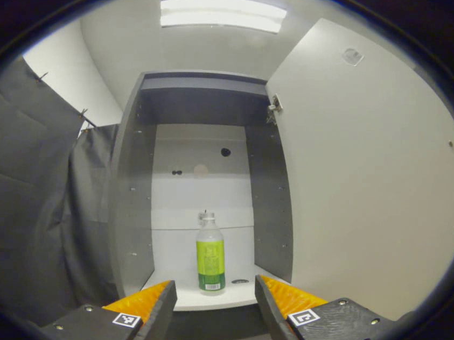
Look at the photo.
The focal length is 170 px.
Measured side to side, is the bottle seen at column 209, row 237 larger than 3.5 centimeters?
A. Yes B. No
A. Yes

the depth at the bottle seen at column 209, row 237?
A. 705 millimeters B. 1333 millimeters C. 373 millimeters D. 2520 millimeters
C. 373 millimeters

